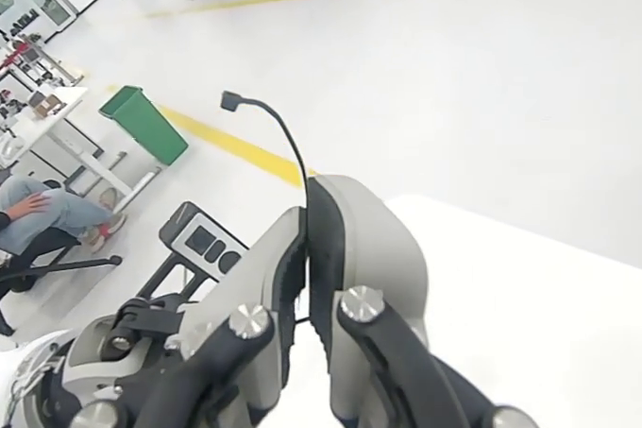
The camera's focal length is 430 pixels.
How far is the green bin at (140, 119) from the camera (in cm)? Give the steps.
Real size ≈ 49.6 cm
Edge pixels: (114, 95), (182, 152)
Size in pixels = √((182 − 114)² + (152 − 95)²) = 89 px
Depth = focal length × real size / size in pixels = 430 × 49.6 / 89 = 239.6 cm
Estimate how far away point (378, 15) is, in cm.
245.9
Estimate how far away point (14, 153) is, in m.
2.260
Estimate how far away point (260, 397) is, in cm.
8.6
